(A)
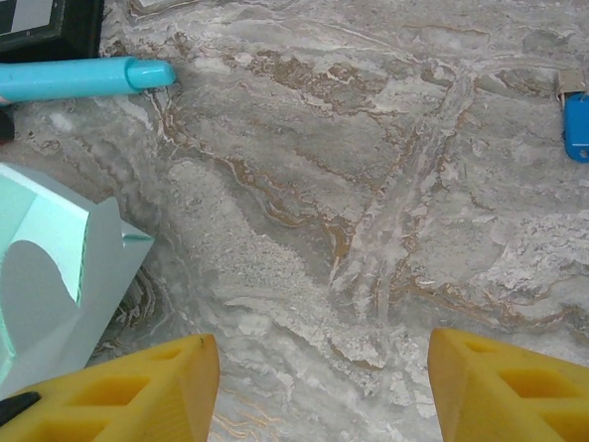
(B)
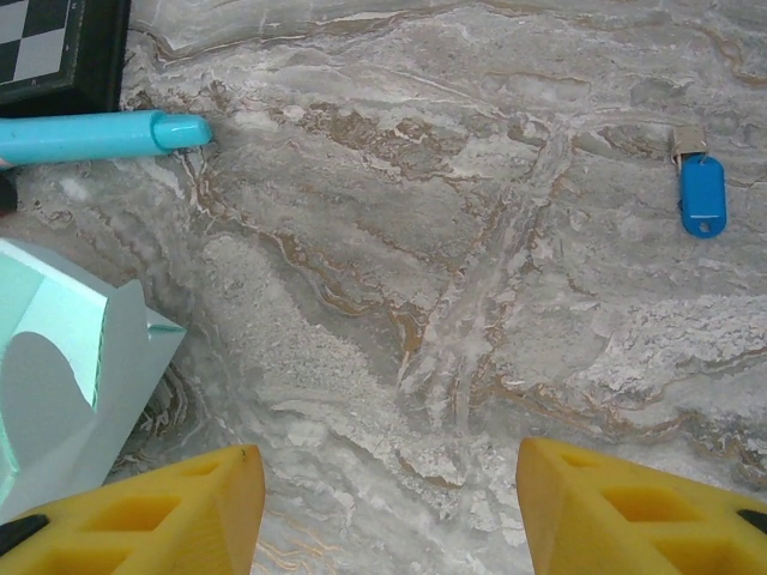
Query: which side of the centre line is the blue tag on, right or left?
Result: Right.
